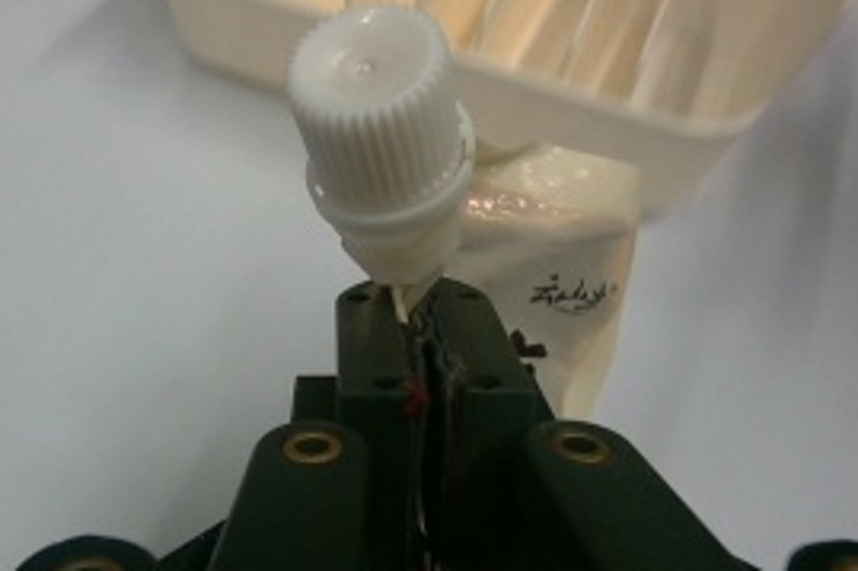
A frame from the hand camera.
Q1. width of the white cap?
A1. Approx. 21 mm

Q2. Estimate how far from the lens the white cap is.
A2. Approx. 77 mm

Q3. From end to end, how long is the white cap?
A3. Approx. 41 mm

